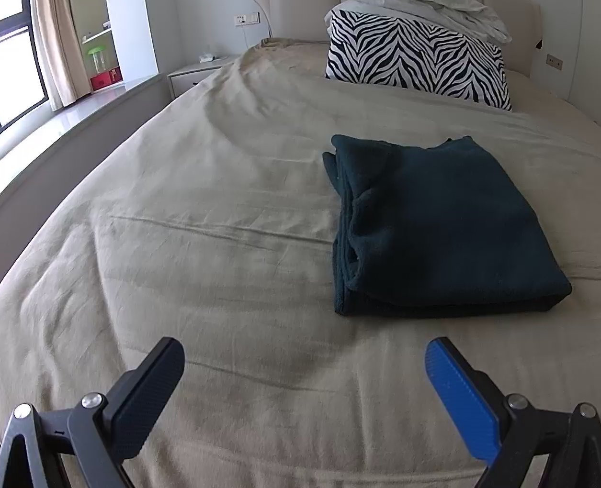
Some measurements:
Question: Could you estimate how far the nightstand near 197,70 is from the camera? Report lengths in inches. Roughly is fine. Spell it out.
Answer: fifty-eight inches

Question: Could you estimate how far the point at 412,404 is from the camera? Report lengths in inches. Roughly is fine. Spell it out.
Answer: seven inches

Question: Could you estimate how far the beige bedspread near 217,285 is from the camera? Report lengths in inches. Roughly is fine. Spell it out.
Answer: ten inches

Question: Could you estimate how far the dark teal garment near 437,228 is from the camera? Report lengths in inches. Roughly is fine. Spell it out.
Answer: ten inches

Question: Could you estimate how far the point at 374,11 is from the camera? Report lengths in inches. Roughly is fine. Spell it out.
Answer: twenty-nine inches

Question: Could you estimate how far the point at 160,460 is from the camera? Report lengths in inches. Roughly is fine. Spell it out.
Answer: five inches

